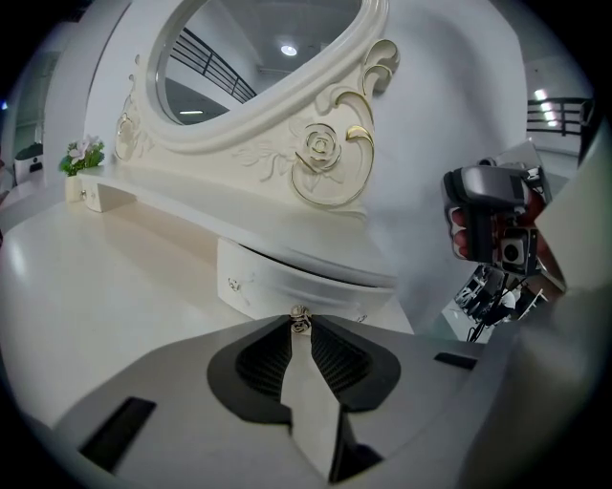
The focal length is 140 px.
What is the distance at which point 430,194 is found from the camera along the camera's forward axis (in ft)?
0.75

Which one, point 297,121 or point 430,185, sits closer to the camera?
point 297,121

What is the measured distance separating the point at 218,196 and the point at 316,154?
14.7 cm

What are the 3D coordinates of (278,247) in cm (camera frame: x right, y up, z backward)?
(-2.0, -0.2, -11.5)

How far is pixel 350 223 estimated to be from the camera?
0.23 metres

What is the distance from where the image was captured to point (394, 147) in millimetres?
202

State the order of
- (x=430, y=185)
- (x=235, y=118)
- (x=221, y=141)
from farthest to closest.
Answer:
(x=430, y=185)
(x=221, y=141)
(x=235, y=118)

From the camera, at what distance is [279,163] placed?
0.662 ft

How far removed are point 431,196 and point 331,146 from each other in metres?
0.23

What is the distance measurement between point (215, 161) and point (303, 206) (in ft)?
0.58

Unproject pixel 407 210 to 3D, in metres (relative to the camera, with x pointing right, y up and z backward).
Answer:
(0.208, 0.069, -0.249)

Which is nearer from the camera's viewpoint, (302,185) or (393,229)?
(302,185)

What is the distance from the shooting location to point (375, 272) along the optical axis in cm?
12.5

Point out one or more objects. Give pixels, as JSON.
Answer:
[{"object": "small metal knob", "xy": [299, 318]}]

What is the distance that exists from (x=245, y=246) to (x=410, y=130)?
1.070 feet

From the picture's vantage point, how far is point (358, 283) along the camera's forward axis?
124mm

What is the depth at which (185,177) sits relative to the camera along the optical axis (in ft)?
0.72

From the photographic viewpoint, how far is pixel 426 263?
295mm
